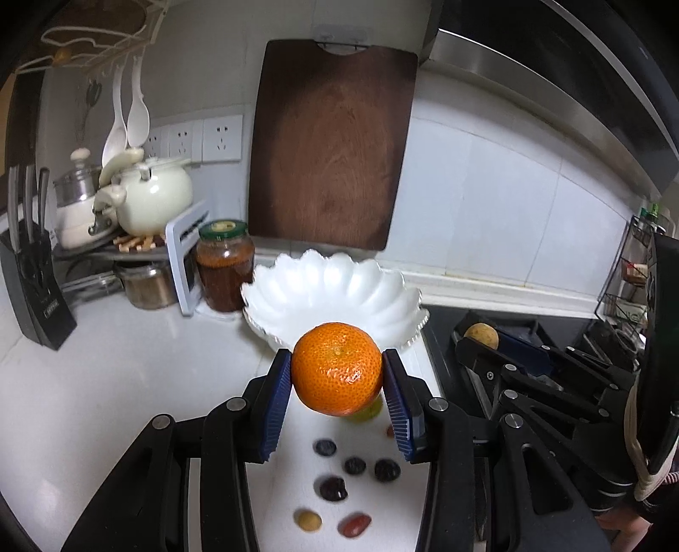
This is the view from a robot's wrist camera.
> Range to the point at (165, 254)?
about 12.9in
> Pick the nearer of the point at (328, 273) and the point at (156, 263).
the point at (156, 263)
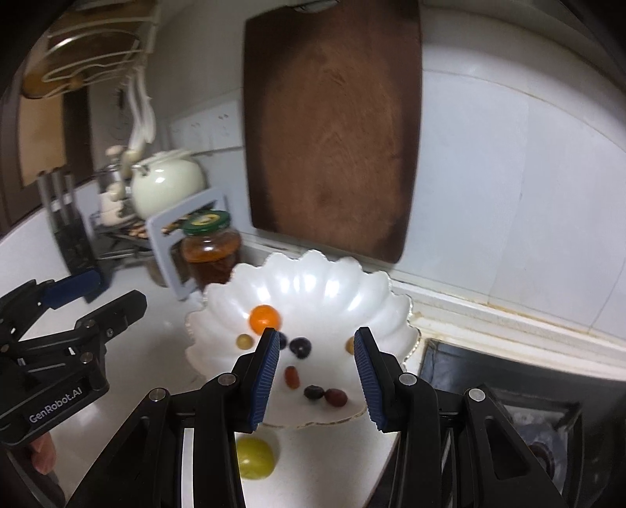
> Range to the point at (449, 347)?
about 11.7in
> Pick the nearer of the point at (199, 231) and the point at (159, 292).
the point at (199, 231)
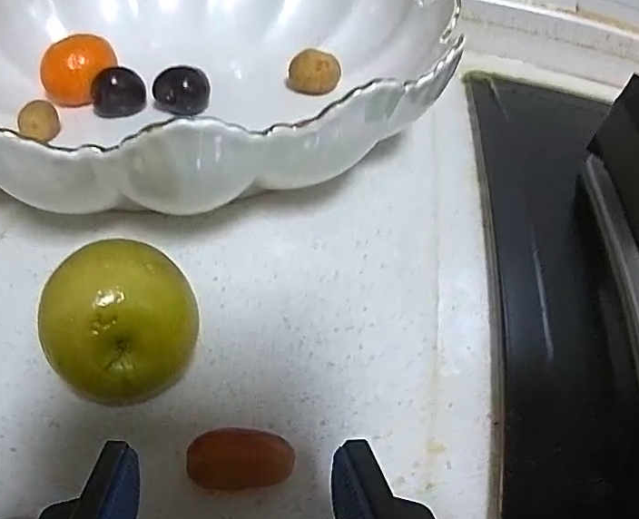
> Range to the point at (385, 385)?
about 6.9in
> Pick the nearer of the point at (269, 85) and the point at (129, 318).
the point at (129, 318)
